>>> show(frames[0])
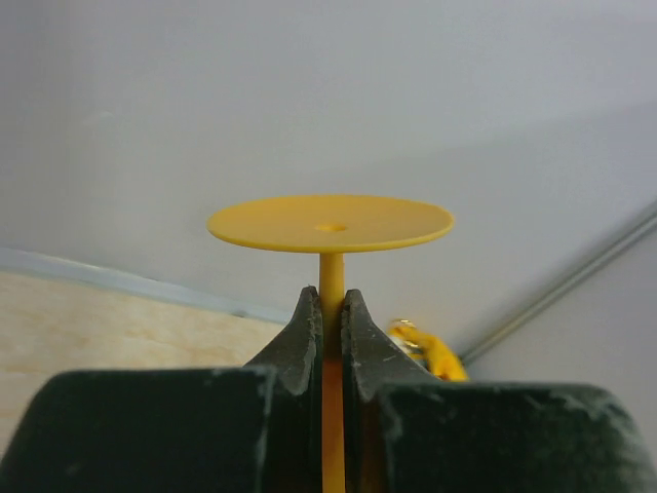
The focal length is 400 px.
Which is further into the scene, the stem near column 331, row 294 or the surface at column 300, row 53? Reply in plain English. The surface at column 300, row 53 is deeper.
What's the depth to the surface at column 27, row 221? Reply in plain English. About 51.6 cm.
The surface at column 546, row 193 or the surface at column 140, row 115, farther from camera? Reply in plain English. The surface at column 546, row 193, by depth.
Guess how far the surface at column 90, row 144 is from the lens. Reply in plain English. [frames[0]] Somewhere near 46.7 cm.
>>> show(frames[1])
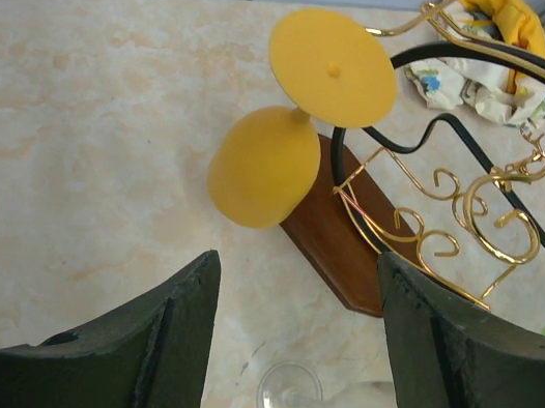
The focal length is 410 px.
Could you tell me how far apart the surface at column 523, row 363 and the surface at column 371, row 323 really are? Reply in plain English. It's about 42.8 cm.
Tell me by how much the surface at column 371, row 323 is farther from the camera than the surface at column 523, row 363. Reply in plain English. Depth difference is 40.4 cm.
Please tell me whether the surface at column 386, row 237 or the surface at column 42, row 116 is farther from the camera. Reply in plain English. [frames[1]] The surface at column 386, row 237 is the farther one.
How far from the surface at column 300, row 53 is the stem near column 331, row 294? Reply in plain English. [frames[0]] That's roughly 39.7 cm.
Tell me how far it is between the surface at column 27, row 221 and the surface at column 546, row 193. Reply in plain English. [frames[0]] It's about 81.1 cm.
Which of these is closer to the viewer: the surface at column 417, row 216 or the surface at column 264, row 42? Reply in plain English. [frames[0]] The surface at column 417, row 216, by the look of it.
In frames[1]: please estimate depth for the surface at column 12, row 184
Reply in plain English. Roughly 37.5 cm.
